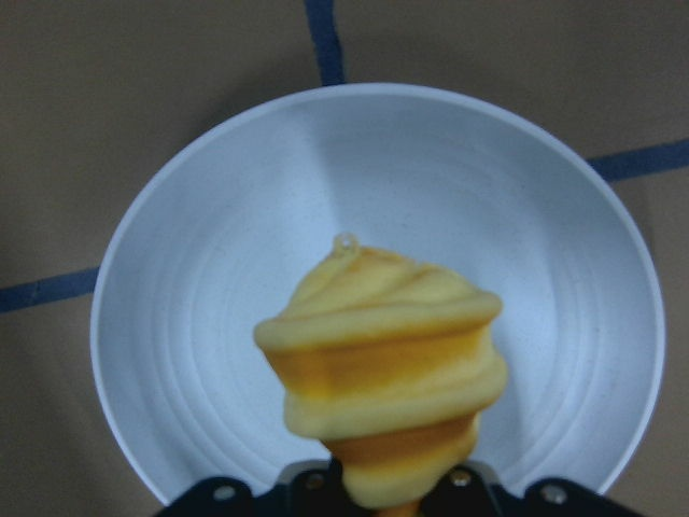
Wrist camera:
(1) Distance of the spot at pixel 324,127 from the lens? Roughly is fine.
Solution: Roughly 161 mm from the viewpoint.
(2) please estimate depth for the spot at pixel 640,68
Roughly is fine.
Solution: It's 168 mm away.
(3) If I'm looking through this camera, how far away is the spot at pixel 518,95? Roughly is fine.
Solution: Looks like 172 mm.
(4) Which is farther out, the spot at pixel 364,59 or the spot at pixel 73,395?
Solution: The spot at pixel 73,395 is more distant.
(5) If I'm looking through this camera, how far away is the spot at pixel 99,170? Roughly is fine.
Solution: 187 mm.
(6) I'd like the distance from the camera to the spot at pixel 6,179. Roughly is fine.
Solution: I'd estimate 189 mm.
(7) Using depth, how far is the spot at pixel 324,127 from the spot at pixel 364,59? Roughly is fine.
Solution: It's about 31 mm.
